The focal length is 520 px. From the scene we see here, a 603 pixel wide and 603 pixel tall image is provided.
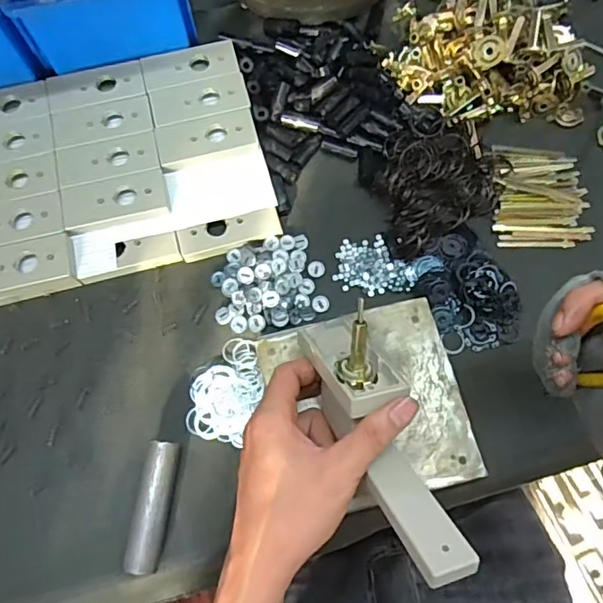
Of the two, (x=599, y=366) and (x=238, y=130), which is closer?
(x=599, y=366)

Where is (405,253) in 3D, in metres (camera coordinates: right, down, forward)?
(0.093, -0.043, 0.471)

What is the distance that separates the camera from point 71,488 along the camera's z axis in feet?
1.36

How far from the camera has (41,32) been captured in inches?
18.74

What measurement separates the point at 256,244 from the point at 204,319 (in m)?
0.08

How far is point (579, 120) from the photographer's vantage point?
0.51m

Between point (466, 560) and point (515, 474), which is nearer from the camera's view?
point (466, 560)

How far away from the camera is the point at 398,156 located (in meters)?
0.49

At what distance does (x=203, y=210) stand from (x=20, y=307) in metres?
0.18

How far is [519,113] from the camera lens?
0.52 metres

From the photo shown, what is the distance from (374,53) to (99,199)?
0.31m

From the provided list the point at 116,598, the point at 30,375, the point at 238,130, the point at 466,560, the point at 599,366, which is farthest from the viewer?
the point at 238,130

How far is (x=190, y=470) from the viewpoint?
0.42m

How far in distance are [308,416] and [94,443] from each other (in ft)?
0.60

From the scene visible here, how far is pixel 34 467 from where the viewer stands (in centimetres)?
42.0

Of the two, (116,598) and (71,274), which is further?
(71,274)

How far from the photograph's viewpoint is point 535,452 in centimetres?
41.9

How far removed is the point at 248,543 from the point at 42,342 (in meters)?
0.27

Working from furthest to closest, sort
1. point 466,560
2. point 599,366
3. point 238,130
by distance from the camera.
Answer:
point 238,130
point 599,366
point 466,560

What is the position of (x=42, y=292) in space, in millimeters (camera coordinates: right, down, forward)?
(-231, -8, 466)

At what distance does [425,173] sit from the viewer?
48.8 cm

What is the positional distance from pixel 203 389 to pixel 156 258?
12.8 cm

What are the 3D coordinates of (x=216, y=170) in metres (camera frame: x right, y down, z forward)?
(-0.080, -0.123, 0.491)
